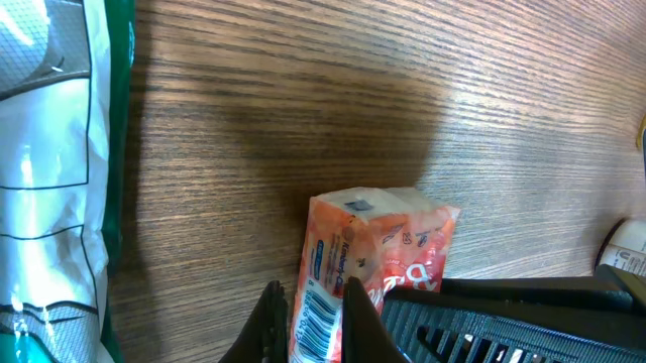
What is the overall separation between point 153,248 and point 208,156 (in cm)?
3.0

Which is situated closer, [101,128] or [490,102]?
[101,128]

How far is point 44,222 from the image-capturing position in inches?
2.42

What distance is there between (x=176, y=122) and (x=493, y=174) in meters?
0.150

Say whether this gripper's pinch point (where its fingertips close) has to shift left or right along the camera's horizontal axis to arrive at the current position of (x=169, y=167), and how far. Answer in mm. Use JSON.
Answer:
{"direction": "left", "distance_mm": 41}

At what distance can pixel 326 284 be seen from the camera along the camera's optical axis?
102 millimetres

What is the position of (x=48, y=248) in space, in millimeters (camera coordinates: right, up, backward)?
(-53, -13, -63)

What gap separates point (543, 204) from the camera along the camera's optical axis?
206 millimetres

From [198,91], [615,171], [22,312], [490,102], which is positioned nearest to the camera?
[22,312]

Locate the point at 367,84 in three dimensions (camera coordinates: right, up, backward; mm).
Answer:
(15, 34, -112)

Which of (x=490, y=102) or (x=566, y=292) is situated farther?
(x=490, y=102)

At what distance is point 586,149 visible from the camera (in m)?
0.214

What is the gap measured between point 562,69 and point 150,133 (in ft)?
0.651

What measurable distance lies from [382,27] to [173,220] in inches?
3.52

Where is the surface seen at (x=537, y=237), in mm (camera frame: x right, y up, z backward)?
(142, -37, -215)

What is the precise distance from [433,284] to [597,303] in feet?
0.175

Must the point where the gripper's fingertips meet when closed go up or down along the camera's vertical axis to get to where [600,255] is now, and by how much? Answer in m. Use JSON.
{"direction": "down", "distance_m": 0.031}

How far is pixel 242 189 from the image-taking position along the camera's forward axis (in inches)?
3.94

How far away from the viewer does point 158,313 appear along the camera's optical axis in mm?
98

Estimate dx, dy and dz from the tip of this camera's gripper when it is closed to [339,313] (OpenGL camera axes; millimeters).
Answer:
(6, -6, -5)

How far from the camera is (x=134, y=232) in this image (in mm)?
88

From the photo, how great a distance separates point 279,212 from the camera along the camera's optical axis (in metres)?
0.109

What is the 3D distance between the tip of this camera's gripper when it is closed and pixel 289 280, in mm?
27

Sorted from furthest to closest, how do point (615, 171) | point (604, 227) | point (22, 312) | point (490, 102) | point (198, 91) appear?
point (604, 227) → point (615, 171) → point (490, 102) → point (198, 91) → point (22, 312)

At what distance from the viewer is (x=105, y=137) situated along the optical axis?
0.068 meters

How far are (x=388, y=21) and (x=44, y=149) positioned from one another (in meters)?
0.100

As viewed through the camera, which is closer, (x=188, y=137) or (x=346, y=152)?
(x=188, y=137)
